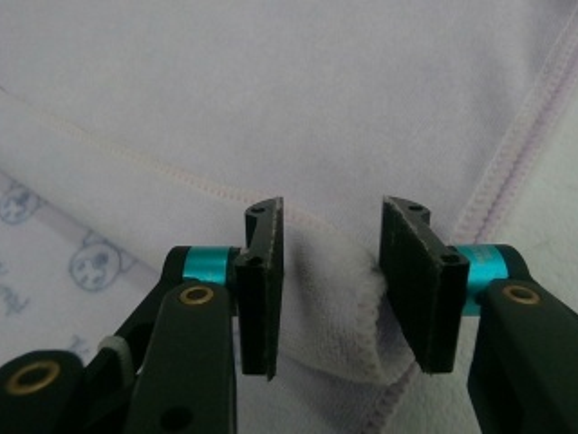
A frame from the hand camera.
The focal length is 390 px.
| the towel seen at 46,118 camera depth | 7 inches |
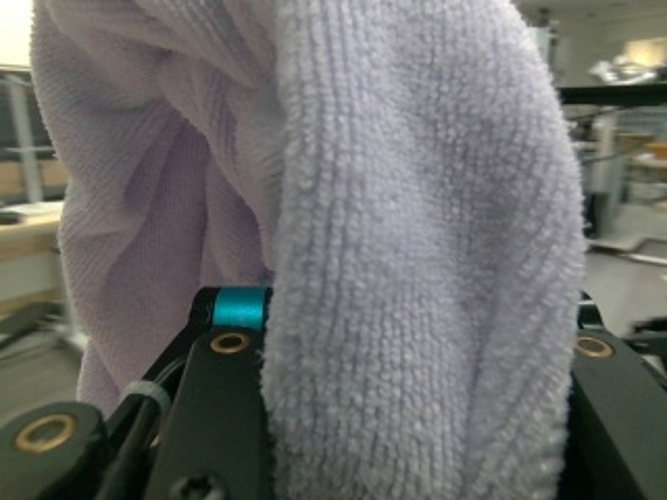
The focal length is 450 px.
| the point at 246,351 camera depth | 3 inches |
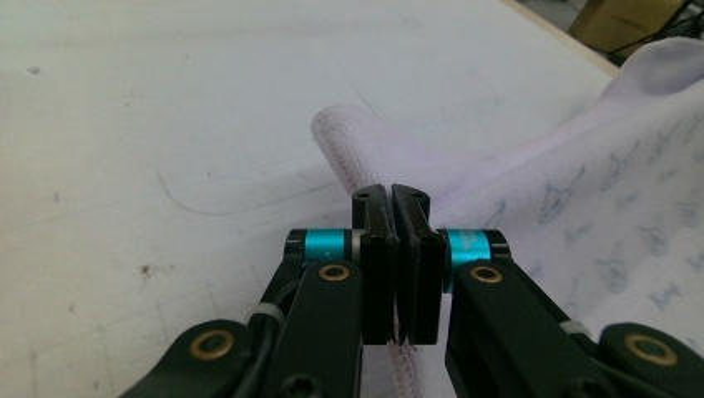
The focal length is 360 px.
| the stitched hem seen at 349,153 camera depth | 5 inches |
